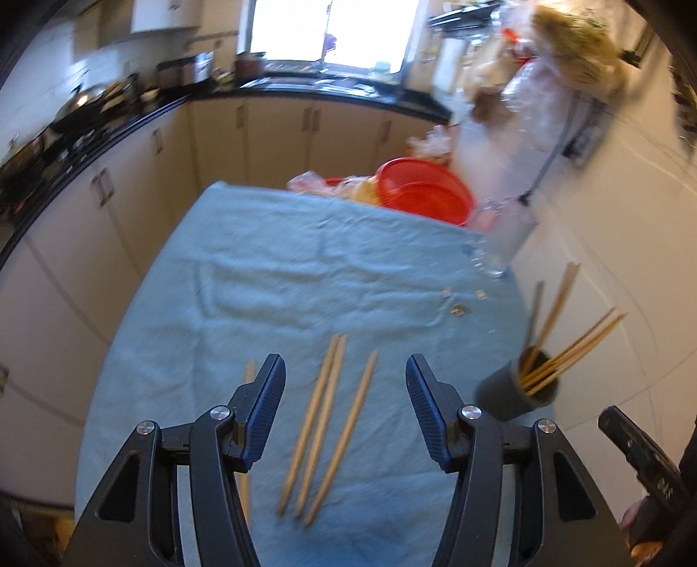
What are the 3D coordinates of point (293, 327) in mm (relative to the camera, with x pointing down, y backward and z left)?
(48, -352, 70)

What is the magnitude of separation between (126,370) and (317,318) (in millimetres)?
284

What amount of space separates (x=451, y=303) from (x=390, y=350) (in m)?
0.15

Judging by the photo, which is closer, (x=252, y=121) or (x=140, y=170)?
(x=140, y=170)

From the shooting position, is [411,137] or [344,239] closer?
[344,239]

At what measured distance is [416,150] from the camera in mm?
1108

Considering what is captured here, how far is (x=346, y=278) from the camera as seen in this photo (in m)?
0.42

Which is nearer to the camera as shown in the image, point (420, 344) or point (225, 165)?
point (420, 344)

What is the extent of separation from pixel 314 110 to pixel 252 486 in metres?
1.47

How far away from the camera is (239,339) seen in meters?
0.33

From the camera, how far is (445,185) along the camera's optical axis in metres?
0.88

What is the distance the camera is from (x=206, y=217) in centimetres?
45.5

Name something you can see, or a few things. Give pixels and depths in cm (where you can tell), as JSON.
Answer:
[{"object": "blue cloth", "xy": [304, 271], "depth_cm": 41.6}, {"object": "white tiled wall", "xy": [610, 244]}, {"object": "glass mug", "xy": [505, 235]}, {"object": "dark round holder", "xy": [520, 392], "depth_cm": 24.2}, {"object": "red basin", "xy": [420, 192], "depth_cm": 92.1}]

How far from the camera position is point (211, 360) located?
0.980 ft

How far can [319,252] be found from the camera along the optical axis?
0.45 metres

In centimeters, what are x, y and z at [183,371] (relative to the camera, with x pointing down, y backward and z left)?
(10.0, -27.9, 20.3)

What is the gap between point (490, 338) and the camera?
39.9 cm

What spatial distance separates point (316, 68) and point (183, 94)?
0.82m
